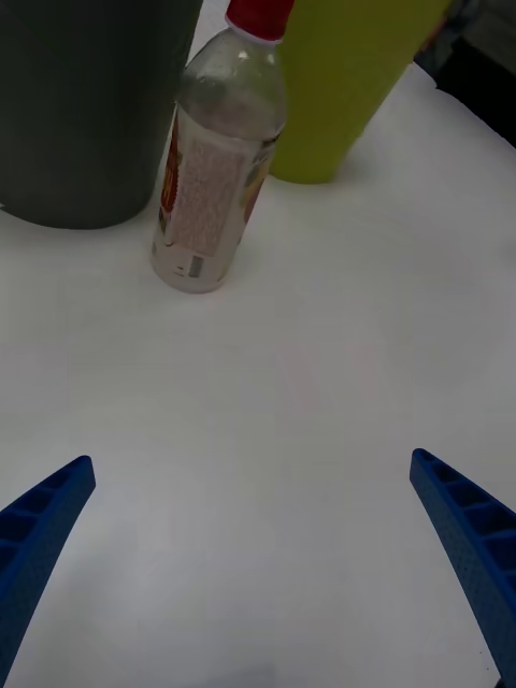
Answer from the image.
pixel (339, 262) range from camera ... 425 millimetres
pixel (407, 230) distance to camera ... 494 millimetres
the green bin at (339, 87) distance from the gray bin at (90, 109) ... 237 millimetres
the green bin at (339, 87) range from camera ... 388 millimetres
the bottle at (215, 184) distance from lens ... 269 millimetres
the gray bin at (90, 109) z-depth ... 264 millimetres
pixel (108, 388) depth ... 284 millimetres
